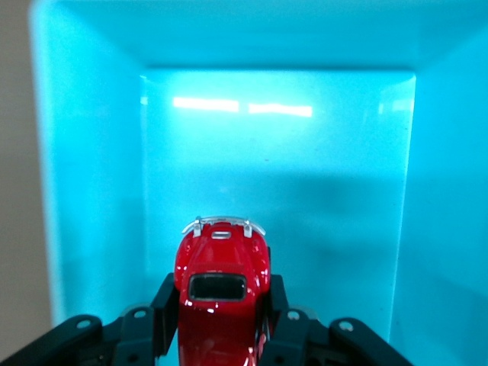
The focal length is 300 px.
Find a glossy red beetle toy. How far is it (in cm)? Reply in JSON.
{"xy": [221, 287], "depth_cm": 12.0}
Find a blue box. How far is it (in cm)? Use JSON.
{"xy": [91, 190], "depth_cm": 18.9}
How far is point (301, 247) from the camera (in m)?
0.251
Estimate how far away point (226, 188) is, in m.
0.250
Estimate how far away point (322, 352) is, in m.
0.104
